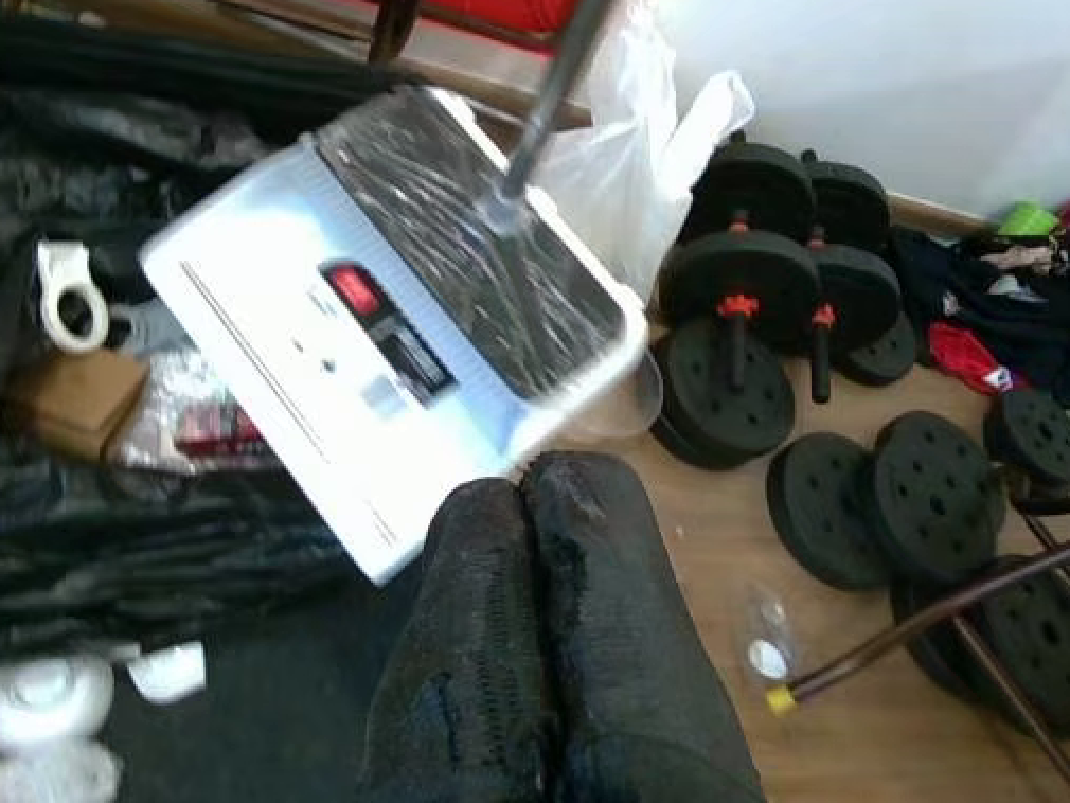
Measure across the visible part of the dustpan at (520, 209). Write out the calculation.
Real size ≈ 22.6 cm
Edges: (425, 87), (637, 360)
Size in pixels = √((637 - 425)² + (360 - 87)²) = 346 px
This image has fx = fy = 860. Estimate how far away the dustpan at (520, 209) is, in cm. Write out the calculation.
Depth = focal length · real size / size in pixels = 860 · 22.6 / 346 = 56.2 cm
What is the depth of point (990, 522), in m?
1.17
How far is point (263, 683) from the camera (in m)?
0.78
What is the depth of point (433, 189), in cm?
53.7
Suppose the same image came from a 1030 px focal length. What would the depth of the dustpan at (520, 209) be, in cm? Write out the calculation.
Depth = focal length · real size / size in pixels = 1030 · 22.6 / 346 = 67.3 cm
